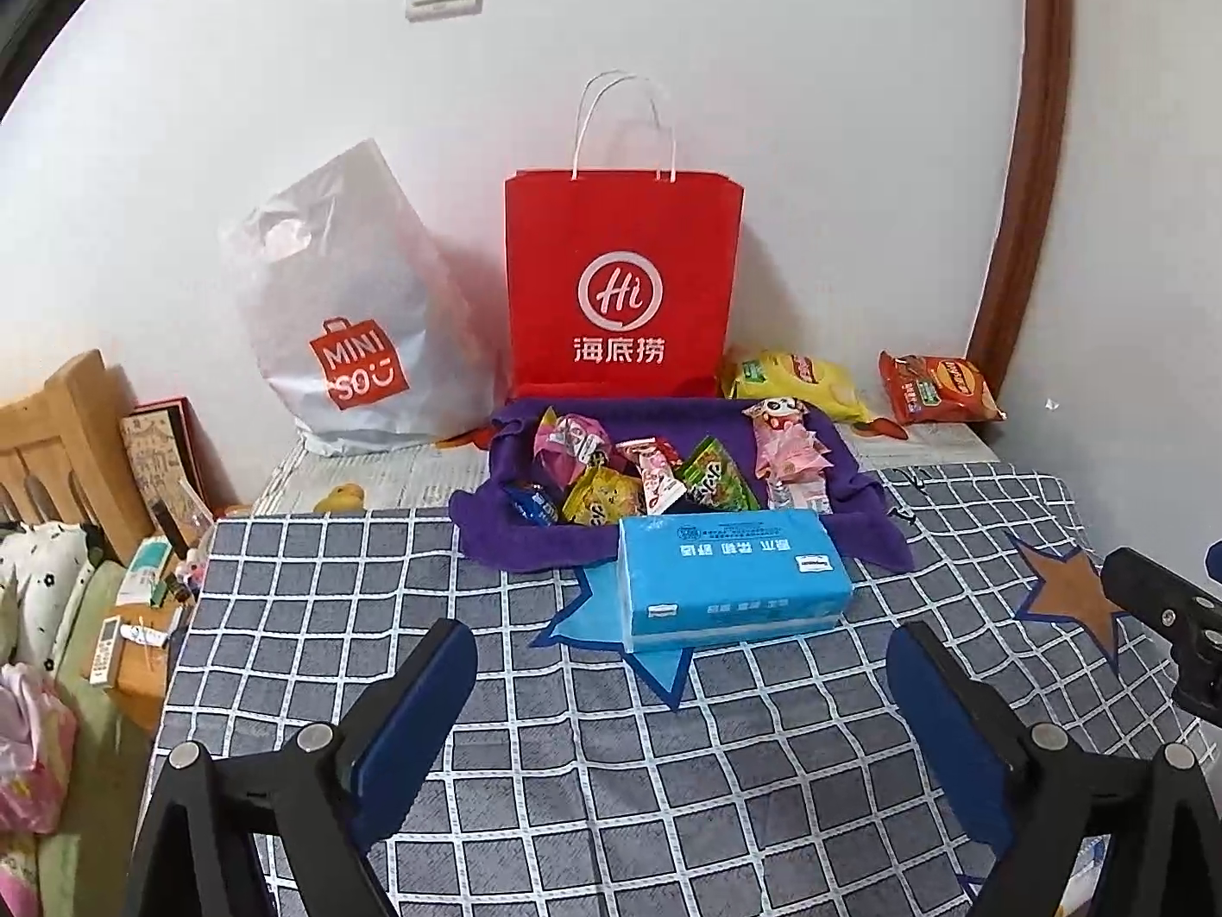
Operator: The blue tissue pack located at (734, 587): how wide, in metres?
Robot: 0.09 metres
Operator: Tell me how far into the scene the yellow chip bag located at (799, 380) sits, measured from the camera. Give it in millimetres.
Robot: 633 millimetres
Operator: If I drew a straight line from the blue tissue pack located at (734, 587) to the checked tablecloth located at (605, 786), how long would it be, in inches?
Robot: 6 inches
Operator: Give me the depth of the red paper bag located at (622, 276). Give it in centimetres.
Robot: 50 centimetres
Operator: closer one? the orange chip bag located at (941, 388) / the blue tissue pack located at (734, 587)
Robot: The blue tissue pack
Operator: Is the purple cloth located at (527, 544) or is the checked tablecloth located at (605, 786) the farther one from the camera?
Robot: The purple cloth
